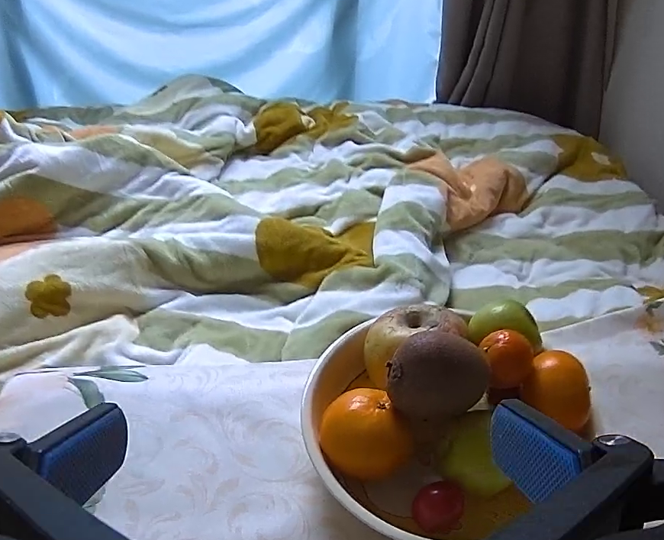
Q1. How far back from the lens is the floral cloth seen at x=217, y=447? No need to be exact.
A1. 36 cm.

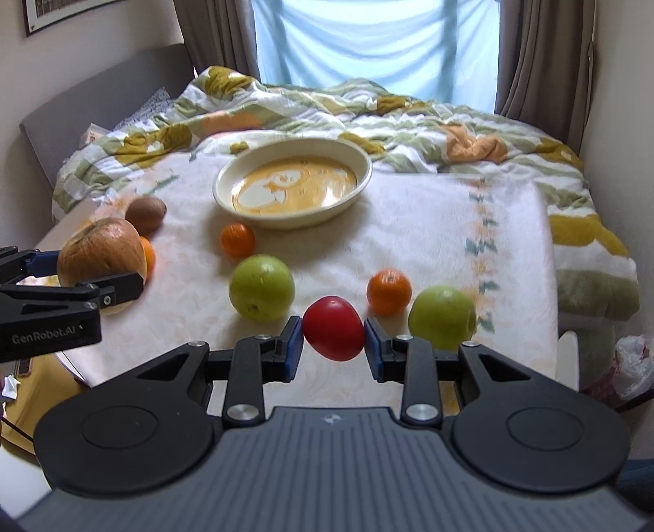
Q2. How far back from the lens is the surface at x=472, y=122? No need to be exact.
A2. 97 cm.

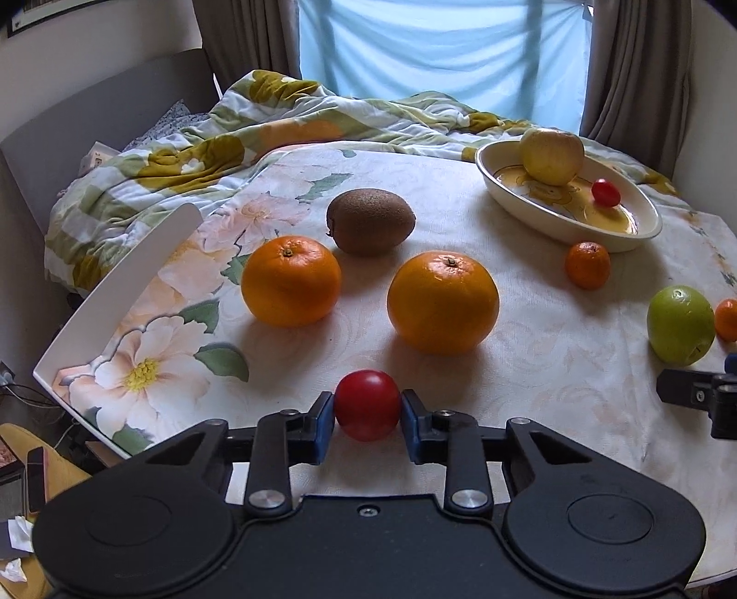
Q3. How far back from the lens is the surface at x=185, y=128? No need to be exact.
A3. 87 cm.

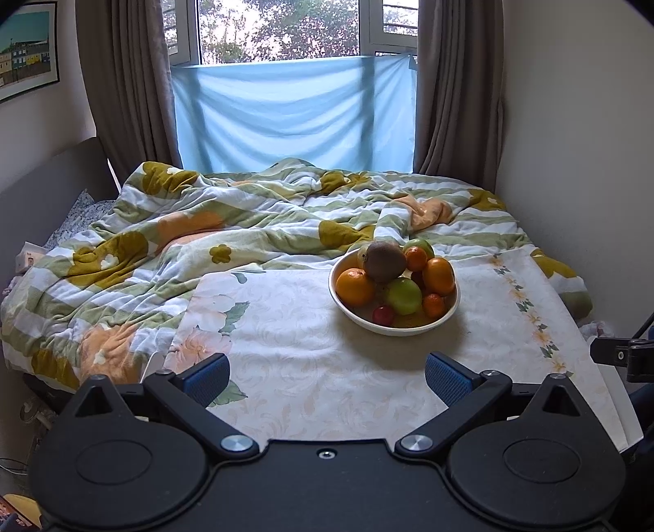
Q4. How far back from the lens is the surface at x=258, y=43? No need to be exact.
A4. 116 cm.

